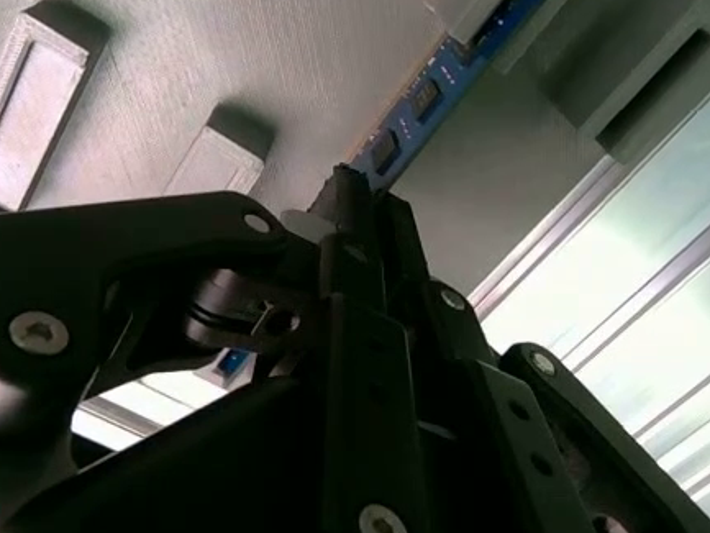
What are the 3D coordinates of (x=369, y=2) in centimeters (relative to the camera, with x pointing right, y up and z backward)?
(0.3, 6.1, -14.9)

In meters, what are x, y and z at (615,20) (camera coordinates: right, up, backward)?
(0.060, 0.056, -0.151)

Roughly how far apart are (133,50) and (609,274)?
0.482 ft

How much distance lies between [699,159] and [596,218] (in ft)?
0.10

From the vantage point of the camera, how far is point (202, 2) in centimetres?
14.8

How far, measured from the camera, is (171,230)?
0.10 meters

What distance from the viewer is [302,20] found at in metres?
0.15

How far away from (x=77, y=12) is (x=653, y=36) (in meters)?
0.13

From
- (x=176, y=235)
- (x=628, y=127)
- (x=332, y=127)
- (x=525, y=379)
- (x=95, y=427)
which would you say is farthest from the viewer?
(x=95, y=427)

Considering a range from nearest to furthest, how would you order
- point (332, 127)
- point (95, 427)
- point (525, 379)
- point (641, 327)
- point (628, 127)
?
1. point (525, 379)
2. point (628, 127)
3. point (332, 127)
4. point (641, 327)
5. point (95, 427)

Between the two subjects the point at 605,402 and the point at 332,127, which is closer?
the point at 332,127

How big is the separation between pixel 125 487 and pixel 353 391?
30 millimetres

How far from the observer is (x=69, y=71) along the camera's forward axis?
146 millimetres

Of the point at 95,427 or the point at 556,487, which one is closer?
the point at 556,487

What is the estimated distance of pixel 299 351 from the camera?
9.9 centimetres

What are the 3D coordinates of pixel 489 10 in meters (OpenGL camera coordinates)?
(0.027, 0.051, -0.130)

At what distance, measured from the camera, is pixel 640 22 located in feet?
0.47

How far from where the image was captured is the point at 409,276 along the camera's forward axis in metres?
0.12

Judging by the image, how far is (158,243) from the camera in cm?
9.2

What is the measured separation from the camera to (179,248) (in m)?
0.09

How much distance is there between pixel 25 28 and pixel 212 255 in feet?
0.27

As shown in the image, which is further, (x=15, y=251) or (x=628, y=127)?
(x=628, y=127)
